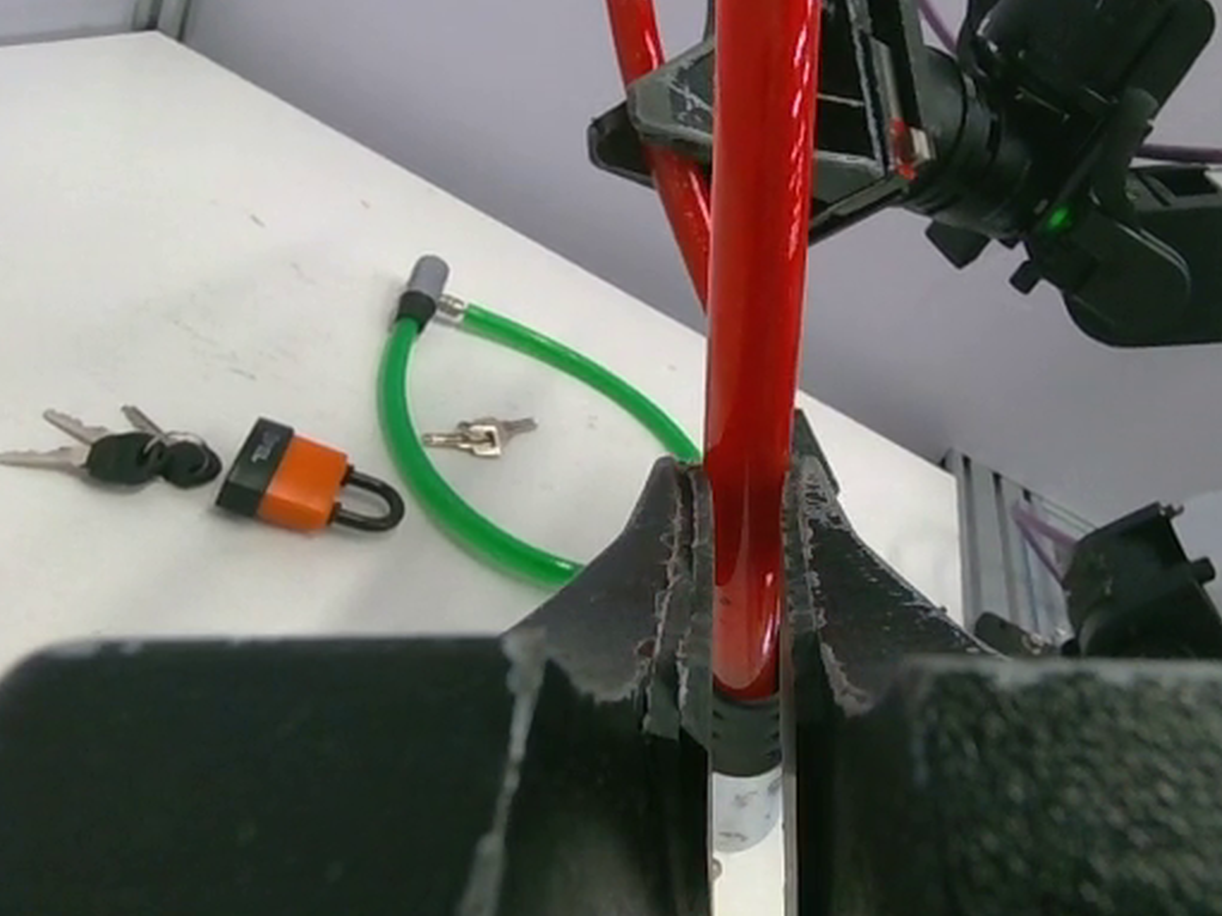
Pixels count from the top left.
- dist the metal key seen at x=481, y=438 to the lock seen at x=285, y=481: 4.8 in
